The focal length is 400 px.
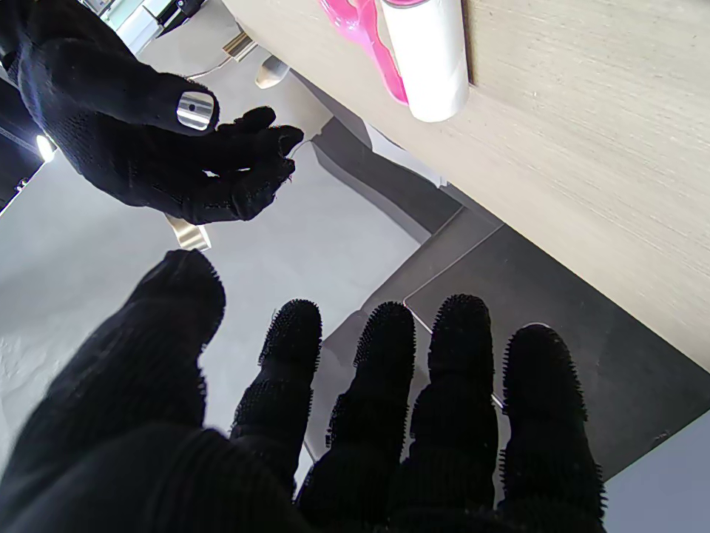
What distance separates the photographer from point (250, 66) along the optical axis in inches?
33.35

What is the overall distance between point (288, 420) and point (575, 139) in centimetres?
24.5

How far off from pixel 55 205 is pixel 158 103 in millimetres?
945

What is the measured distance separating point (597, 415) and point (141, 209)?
89.4cm

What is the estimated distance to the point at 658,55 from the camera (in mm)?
177

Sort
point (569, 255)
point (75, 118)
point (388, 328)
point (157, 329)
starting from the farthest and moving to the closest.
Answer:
point (569, 255) > point (75, 118) > point (388, 328) > point (157, 329)

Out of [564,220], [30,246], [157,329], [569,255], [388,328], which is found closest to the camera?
[157,329]

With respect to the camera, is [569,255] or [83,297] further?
[83,297]

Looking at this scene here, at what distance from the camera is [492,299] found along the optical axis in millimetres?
518

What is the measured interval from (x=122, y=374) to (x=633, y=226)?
0.317 meters

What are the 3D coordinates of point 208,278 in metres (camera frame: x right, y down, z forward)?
(-0.033, 0.003, 0.089)

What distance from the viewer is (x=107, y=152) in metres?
0.206

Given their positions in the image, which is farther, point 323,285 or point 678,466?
point 323,285

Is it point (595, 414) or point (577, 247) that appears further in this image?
point (595, 414)

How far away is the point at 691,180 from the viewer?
0.214 metres

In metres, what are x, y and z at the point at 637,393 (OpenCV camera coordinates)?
(0.287, 0.130, 0.428)

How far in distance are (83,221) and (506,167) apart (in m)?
0.907

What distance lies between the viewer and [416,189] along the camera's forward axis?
658 mm

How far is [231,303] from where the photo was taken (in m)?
0.665

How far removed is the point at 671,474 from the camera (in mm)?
288

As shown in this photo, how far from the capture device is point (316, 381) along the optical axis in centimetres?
53.2

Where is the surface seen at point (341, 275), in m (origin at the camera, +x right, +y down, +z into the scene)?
(-0.022, 0.014, 0.610)

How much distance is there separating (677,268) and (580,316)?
20.9 centimetres
